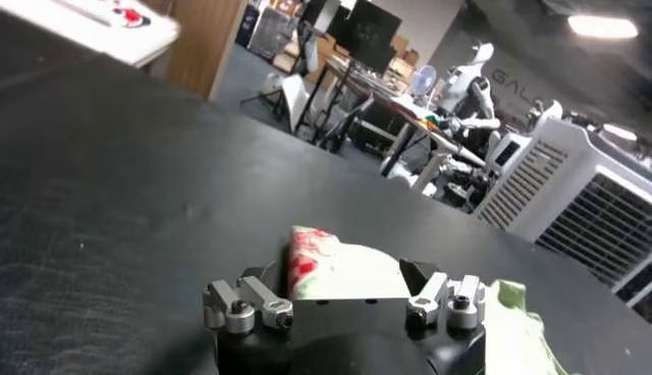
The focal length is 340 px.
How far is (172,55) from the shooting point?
1.068 metres

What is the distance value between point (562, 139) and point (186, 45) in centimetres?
149.1

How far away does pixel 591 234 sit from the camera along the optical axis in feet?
4.356

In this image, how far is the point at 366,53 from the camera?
216.5 cm

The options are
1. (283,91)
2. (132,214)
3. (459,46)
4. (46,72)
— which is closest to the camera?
(132,214)

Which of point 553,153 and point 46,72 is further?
point 553,153

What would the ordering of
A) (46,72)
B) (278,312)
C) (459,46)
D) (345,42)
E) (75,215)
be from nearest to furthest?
(278,312) < (75,215) < (46,72) < (345,42) < (459,46)

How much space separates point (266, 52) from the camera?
5.963 m

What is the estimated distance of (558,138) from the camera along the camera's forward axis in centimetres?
141.8

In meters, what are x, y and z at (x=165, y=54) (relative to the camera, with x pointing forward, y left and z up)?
(0.961, 0.465, 0.388)

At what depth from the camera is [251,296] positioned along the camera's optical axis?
0.576 feet

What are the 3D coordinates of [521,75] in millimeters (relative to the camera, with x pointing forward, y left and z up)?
(6935, -4071, 2356)

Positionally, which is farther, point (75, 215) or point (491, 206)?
point (491, 206)

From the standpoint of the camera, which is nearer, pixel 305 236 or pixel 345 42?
pixel 305 236

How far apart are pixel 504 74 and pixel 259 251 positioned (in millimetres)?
8108

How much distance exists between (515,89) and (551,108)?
19.888ft

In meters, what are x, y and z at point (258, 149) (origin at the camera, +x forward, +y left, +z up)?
(0.471, 0.096, 0.056)

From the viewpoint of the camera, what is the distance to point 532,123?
76.49 inches

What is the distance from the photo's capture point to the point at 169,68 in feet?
3.444

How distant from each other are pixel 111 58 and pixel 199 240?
0.375 meters

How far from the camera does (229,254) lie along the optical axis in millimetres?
270

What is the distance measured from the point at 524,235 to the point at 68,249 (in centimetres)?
154.7

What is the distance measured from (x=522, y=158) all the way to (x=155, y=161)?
5.477 feet
